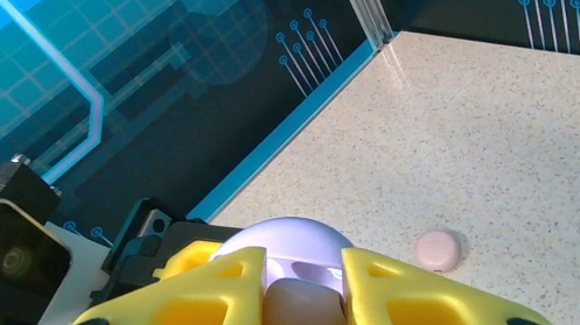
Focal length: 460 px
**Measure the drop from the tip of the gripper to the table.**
roughly 40.5 centimetres

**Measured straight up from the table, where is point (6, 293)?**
roughly 40.7 centimetres

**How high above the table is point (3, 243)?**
roughly 41.8 centimetres

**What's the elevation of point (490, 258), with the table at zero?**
roughly 0.0 centimetres

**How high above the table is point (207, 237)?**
roughly 37.4 centimetres

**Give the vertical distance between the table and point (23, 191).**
roughly 42.0 centimetres

